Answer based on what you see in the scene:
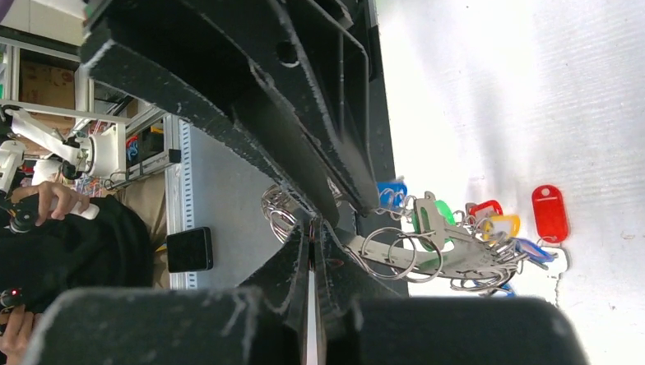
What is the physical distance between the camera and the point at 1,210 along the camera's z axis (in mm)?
802

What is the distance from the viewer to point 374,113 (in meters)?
0.43

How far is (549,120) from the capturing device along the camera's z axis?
30.6 centimetres

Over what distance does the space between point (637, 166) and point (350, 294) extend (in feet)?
0.99

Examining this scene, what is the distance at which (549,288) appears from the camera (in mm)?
301

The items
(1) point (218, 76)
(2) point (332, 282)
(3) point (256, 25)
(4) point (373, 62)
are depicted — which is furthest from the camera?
(4) point (373, 62)

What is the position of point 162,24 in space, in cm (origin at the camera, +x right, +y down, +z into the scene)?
(-5.6, -5.5, 12.2)

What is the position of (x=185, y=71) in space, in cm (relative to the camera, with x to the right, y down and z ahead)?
(-5.2, -4.2, 13.3)

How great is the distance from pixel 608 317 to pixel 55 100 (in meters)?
2.99

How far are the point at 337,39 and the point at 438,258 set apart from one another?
11.6 cm

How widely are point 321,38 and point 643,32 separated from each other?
26.7 cm

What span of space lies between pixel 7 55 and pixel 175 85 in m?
2.78

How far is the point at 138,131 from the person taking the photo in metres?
0.90

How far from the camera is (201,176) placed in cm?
69.0

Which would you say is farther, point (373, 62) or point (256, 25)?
point (373, 62)

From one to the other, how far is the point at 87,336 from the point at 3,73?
291.1 centimetres

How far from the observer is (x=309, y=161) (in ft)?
0.54

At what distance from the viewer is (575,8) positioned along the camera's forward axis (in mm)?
296

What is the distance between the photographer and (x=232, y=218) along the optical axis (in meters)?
0.62

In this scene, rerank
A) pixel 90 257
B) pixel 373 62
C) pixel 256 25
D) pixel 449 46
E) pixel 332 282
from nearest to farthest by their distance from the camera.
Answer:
1. pixel 332 282
2. pixel 256 25
3. pixel 449 46
4. pixel 373 62
5. pixel 90 257

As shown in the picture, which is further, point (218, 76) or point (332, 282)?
point (218, 76)

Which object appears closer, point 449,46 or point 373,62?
point 449,46

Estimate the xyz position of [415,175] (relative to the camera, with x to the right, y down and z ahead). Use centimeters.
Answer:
(10.1, -0.8, 38.8)
